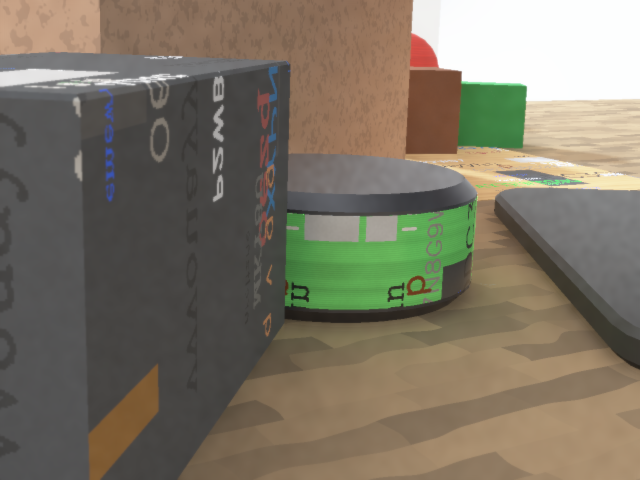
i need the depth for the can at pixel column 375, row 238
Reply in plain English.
Around 24.3cm.
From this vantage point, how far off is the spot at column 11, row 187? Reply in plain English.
Its depth is about 11.6cm.
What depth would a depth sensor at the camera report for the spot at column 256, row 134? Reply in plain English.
It's 20.2cm away.
